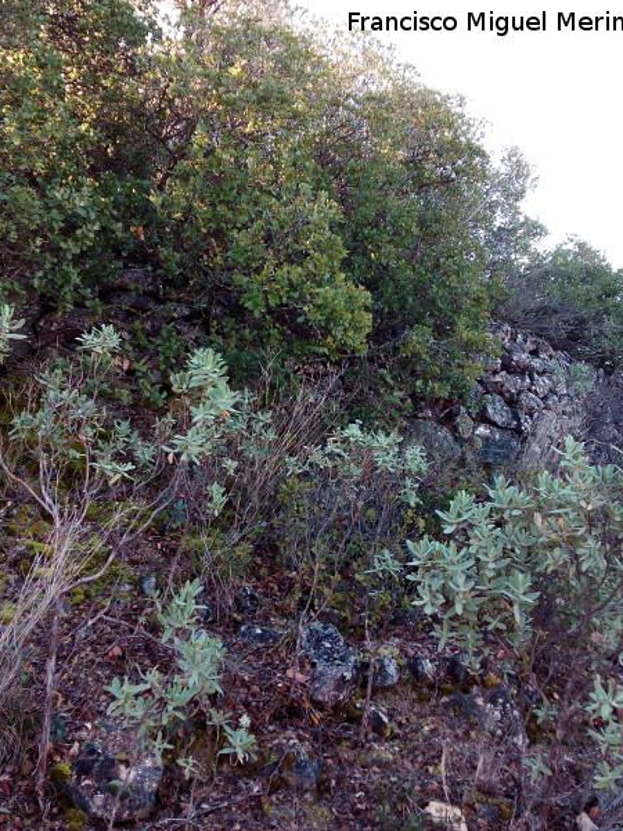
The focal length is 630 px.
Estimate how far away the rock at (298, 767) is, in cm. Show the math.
Endpoints: (300, 740), (300, 791)
True size ~ 24.5 cm
Size in the image = 791 - 740 = 51 px
Depth = focal length * true size / size in the image = 630 * 24.5 / 51 = 302.6 cm
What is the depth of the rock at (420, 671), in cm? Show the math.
Endpoints: (422, 653), (422, 685)
True size ~ 19.3 cm
Size in the image = 685 - 653 = 32 px
Depth = focal length * true size / size in the image = 630 * 19.3 / 32 = 380.0 cm
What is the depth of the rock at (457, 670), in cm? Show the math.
Endpoints: (458, 652), (458, 686)
True size ~ 20.9 cm
Size in the image = 686 - 652 = 34 px
Depth = focal length * true size / size in the image = 630 * 20.9 / 34 = 387.3 cm
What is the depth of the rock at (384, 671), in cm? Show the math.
Endpoints: (385, 654), (385, 689)
True size ~ 20.7 cm
Size in the image = 689 - 654 = 35 px
Depth = focal length * true size / size in the image = 630 * 20.7 / 35 = 372.6 cm
